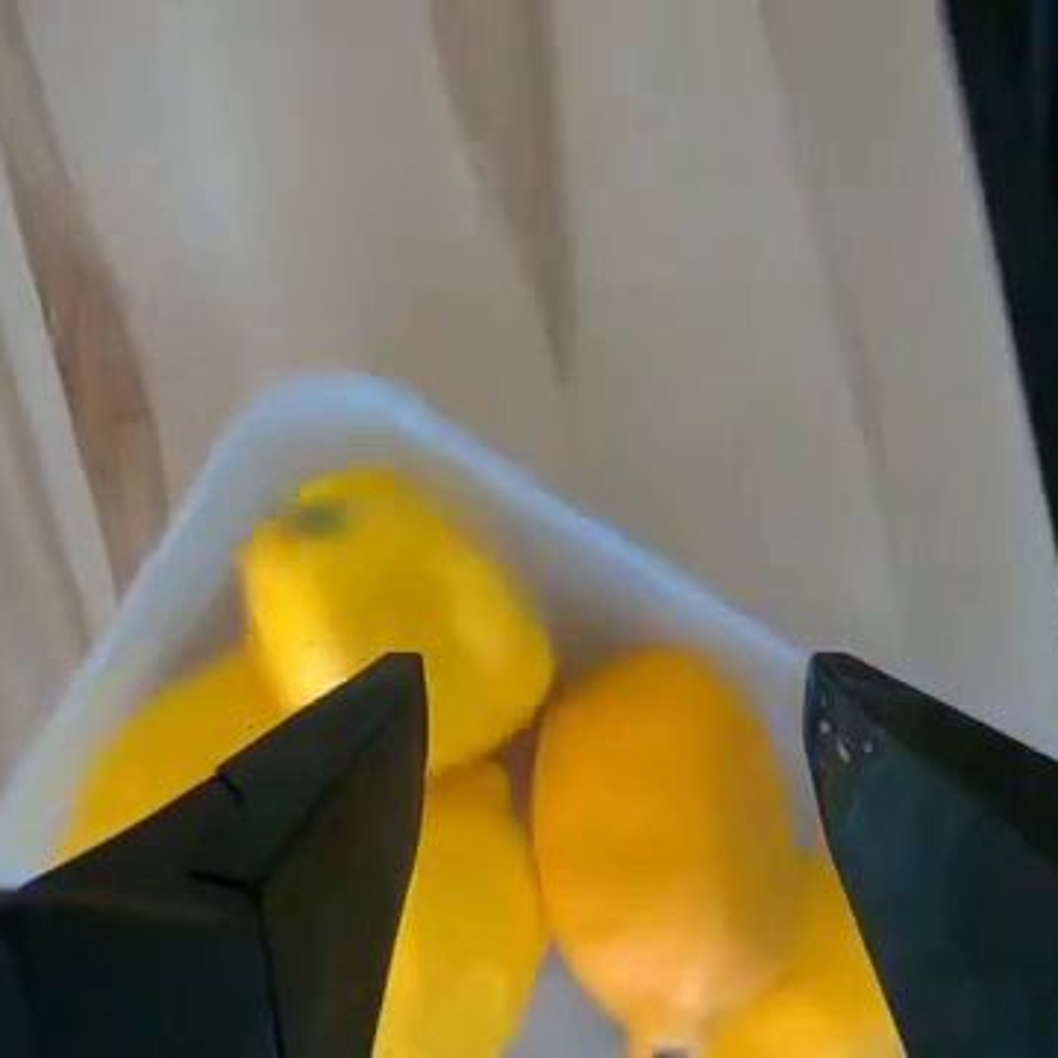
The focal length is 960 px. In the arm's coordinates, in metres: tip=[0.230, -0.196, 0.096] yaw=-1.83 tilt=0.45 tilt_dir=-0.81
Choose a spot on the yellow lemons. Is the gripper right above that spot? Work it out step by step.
Yellow lemons: at (389, 615)
Going straight down, the gripper lands at: (519, 658)
Offset right in the picture: about -0.023 m
Offset up in the picture: about 0.007 m
Picture right, in the arm's axes = (cos(yaw), sin(yaw)) = (cos(-1.83), sin(-1.83)) = (-0.256, -0.967)
Picture up, in the arm's axes = (-sin(yaw), cos(yaw)) = (0.967, -0.256)
Move = offset right * picture right + offset up * picture up = -0.023 * (-0.256, -0.967) + 0.007 * (0.967, -0.256) = (0.013, 0.020) m
Target = tip + move = (0.230, -0.196) + (0.013, 0.020) = (0.243, -0.176) m
Distance to move = sqrt(0.013^2 + 0.020^2) = 0.024 m
Lined up (within 0.02 m)? 0.024 >= 0.02, so no
